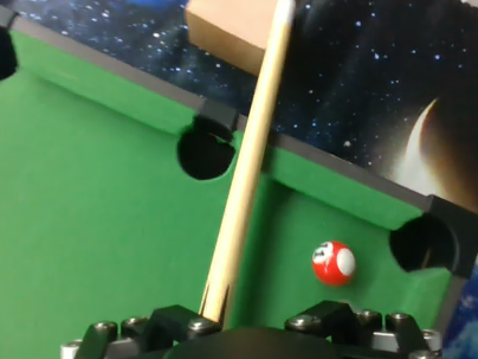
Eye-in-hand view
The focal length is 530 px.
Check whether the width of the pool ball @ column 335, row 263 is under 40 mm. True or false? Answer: True.
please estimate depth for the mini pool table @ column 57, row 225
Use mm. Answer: It's 317 mm away.
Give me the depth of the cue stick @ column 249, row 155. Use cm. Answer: 30.3 cm, roughly.
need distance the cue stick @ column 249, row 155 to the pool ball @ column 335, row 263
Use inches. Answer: Best guess: 3.1 in.
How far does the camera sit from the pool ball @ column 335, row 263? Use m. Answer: 0.301 m, roughly.
